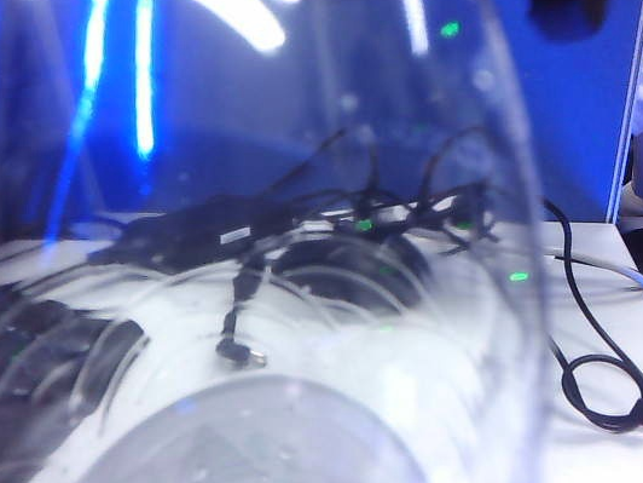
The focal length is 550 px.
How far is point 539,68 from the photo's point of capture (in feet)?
1.453

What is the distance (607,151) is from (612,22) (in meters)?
0.098

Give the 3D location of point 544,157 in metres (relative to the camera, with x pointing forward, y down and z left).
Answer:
(0.468, -0.070, -0.187)

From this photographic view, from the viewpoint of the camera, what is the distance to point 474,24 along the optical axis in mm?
447

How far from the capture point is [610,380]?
1.039ft

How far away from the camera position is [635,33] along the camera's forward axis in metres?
0.408

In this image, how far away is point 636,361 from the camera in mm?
328

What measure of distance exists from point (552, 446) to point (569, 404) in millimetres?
34

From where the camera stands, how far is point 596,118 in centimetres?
44.3

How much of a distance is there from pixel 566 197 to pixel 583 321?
0.480 feet

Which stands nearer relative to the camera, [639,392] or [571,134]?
[639,392]

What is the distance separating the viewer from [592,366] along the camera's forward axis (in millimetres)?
328

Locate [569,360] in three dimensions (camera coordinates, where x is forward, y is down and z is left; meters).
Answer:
(0.333, 0.072, -0.150)

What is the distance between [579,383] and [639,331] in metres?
0.070

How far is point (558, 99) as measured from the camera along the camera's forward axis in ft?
1.467

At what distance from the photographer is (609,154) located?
45.1 cm

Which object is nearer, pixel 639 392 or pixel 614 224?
pixel 639 392

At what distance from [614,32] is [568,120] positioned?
7.0cm

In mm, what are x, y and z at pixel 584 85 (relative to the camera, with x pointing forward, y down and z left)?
(436, -121, -205)
